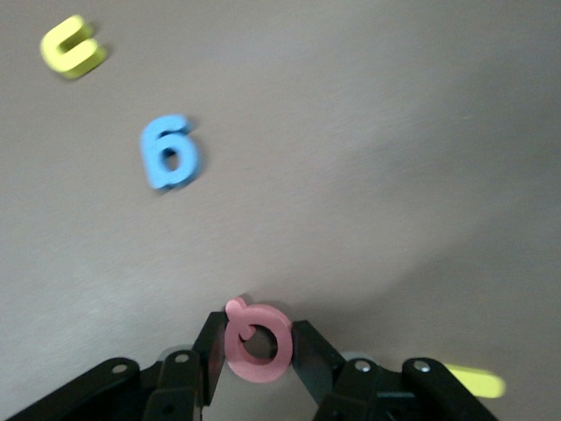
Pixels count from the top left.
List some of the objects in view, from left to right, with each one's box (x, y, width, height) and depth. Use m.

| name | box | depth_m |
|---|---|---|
| yellow foam piece | [40, 15, 67, 64] | 0.169 |
| yellow foam piece | [445, 364, 61, 34] | 0.144 |

